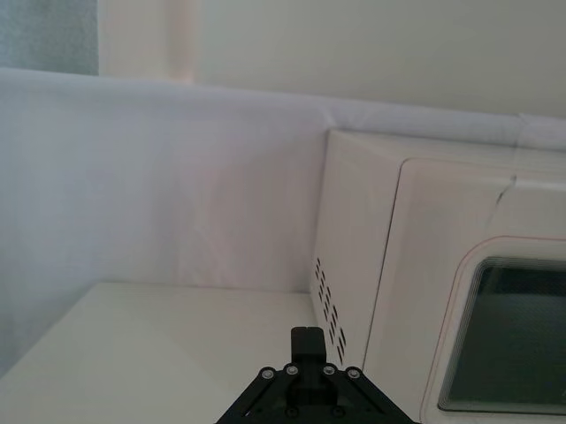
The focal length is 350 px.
Q1. Can you tell how far the surface at (440, 115) is from the camera (millimetres)? Answer in JSON.
A1. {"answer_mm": 482}

Q2. the surface at (438, 72) vs the surface at (38, 155), which is further away
Answer in JSON.
A2. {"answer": "surface at (438, 72)"}

Q3. Let me know the depth of the surface at (362, 106). Measure in millimetres. Answer in JSON.
A3. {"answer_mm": 475}

Q4. What's the z-distance of the surface at (519, 61) from the camera (millimetres)? Answer in JSON.
A4. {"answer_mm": 577}

Q5. How much distance separates the camera from the surface at (460, 179) (millimetres)? Answer in JSON.
A5. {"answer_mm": 199}

Q6. The surface at (297, 18) is less than 680 mm from camera, true? Answer in JSON.
A6. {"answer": true}

